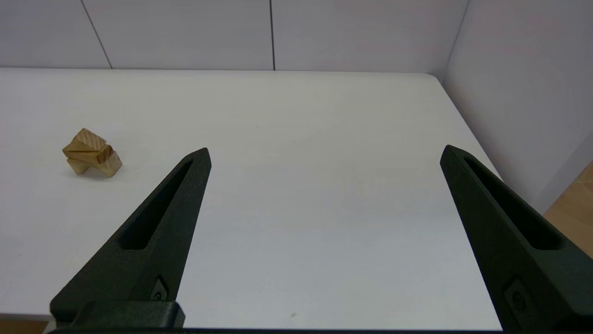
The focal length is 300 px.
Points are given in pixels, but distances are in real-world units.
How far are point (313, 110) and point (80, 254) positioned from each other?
42.2cm

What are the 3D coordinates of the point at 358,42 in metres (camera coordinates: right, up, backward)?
(0.131, 0.268, -0.636)

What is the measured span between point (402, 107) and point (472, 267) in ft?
1.132

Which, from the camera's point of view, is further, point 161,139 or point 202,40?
point 202,40

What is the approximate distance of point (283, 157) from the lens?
0.469 meters

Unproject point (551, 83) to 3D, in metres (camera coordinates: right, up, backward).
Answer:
(0.323, 0.108, -0.378)

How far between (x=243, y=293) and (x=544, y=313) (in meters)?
0.278

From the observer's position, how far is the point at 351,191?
41.3cm

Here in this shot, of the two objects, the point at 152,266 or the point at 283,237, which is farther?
the point at 283,237

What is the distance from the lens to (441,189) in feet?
1.364

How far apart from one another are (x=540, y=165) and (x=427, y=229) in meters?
0.182

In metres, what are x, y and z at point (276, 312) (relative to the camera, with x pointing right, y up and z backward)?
(-0.021, -0.140, -0.291)

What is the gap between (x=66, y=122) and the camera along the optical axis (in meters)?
0.550

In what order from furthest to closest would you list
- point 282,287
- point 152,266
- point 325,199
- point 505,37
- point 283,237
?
point 505,37 > point 325,199 > point 283,237 > point 282,287 > point 152,266

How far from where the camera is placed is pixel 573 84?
1.140 feet

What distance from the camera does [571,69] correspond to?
0.351 meters

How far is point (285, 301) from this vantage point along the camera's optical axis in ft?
0.980

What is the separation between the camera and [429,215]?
0.382 m

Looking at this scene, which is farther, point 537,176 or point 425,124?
point 425,124

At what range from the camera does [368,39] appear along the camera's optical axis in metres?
0.629

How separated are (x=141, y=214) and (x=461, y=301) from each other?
12.66 inches

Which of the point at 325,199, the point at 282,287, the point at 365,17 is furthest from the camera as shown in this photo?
the point at 365,17

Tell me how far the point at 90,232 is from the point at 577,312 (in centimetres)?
43.6
